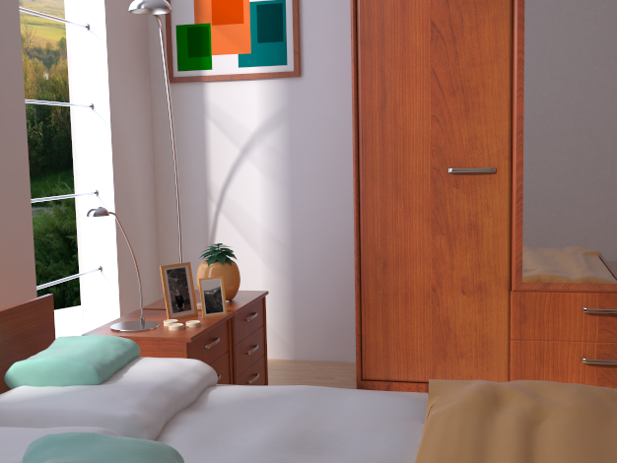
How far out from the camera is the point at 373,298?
3.59 meters

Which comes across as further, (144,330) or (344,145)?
(344,145)

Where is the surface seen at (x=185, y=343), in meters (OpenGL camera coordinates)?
(-0.38, -0.35, -2.72)

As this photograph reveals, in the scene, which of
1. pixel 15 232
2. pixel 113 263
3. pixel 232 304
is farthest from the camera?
pixel 113 263

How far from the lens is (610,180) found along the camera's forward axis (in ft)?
10.9

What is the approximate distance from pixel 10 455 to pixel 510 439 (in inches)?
43.0

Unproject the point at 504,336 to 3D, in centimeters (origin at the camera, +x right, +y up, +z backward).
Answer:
(78, -42, -348)

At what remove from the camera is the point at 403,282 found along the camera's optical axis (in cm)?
355

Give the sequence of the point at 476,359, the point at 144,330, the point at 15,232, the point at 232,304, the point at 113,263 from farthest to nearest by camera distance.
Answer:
1. the point at 113,263
2. the point at 476,359
3. the point at 232,304
4. the point at 15,232
5. the point at 144,330

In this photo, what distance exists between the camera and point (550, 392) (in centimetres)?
235

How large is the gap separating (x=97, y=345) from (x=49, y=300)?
39cm

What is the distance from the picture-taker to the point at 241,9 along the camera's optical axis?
405cm

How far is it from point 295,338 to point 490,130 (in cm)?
140

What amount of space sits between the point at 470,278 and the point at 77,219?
172 cm

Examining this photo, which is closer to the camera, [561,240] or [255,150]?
[561,240]

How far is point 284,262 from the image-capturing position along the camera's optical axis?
4.14m

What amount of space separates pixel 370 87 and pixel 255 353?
1154mm

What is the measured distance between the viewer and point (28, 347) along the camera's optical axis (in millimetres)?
2641

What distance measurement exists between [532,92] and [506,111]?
12 cm

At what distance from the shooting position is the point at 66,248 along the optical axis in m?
5.86

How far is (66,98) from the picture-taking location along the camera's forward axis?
5.82 m

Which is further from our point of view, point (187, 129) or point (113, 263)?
point (187, 129)

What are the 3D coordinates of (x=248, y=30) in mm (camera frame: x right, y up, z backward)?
(-276, 929, -4054)
